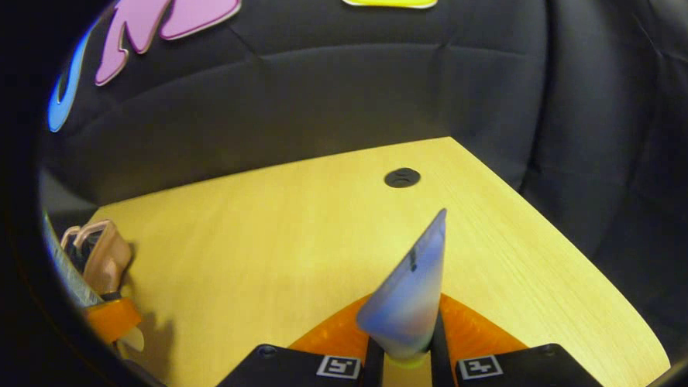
**Question:** What distance is the spot at pixel (450, 199) from the camera at? Round it. Tell me briefly.
**Answer:** Somewhere near 29cm.

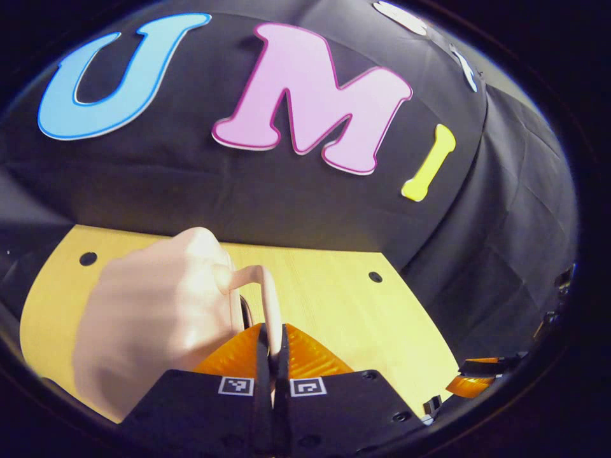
**Question:** What distance is the spot at pixel (277, 256) from the camera at? Round it. Tell me briefly.
**Answer:** Somewhere near 58cm.

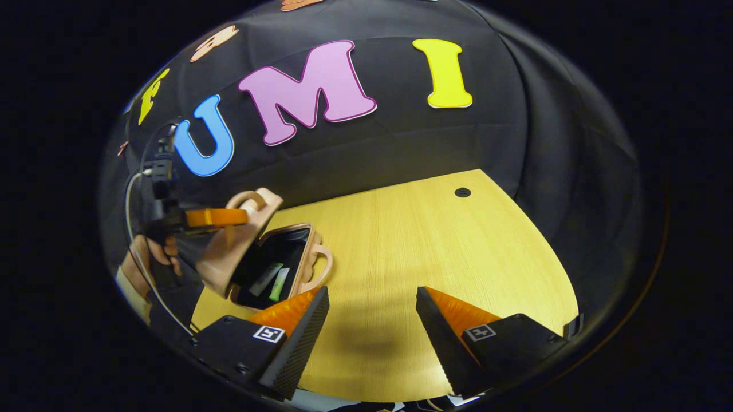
**Question:** What distance is the spot at pixel (384, 203) from the camera at? Round it. Tell me briefly.
**Answer:** Somewhere near 62cm.

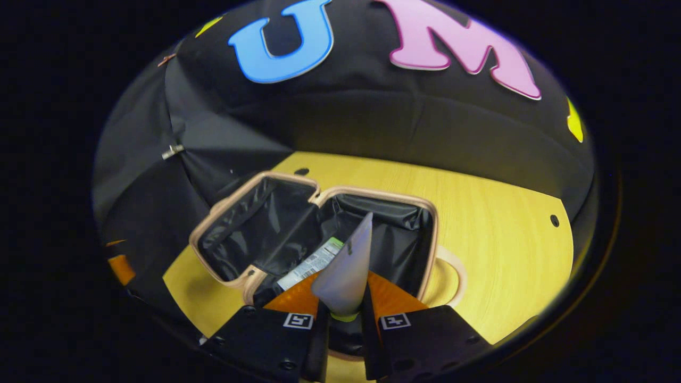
**Question:** What distance is the spot at pixel (306, 153) from the camera at? Round it. Tell me briefly.
**Answer:** Somewhere near 66cm.

